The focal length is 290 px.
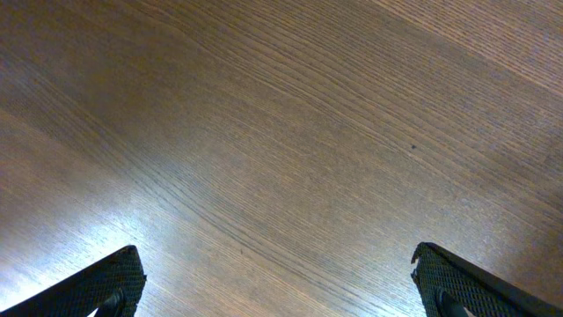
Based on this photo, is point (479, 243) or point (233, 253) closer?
point (479, 243)

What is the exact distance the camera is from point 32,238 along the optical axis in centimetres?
36.8

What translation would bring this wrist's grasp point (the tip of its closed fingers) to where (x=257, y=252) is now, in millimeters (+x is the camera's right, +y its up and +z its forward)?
(-26, -67, 215)

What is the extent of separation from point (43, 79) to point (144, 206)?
0.618ft

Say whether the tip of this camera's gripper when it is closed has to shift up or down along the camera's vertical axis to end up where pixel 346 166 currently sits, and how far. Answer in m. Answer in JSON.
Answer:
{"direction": "up", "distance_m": 0.026}

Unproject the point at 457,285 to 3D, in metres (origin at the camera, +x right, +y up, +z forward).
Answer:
(0.046, -0.033, 0.074)

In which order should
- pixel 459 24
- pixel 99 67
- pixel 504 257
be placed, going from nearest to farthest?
1. pixel 459 24
2. pixel 504 257
3. pixel 99 67

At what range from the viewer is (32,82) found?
1.086ft

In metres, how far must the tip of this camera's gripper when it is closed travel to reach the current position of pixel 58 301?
0.058

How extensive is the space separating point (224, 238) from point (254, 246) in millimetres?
35

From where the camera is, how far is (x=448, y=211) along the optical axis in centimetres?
26.6

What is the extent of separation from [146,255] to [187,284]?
0.061 meters

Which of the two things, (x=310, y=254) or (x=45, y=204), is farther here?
(x=45, y=204)

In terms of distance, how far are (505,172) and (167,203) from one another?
338mm

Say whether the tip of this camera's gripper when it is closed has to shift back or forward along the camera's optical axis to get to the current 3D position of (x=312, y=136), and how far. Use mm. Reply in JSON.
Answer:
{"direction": "forward", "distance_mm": 184}

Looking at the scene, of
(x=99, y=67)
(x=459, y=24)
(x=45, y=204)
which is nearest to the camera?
(x=459, y=24)

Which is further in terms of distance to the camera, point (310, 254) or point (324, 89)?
point (310, 254)

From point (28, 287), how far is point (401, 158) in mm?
502

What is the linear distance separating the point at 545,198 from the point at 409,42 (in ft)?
0.599

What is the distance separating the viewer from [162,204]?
32.3 cm

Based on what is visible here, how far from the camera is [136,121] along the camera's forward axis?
31.3 centimetres

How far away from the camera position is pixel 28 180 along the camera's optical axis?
0.355 metres

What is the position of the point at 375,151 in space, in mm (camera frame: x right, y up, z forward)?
(88, 8, 270)

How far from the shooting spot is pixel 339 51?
26.3cm

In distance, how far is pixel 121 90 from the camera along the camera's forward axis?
0.311 meters

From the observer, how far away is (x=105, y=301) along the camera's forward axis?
0.250 ft

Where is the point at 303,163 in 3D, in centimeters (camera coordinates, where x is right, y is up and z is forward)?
(2.1, -0.4, 28.5)
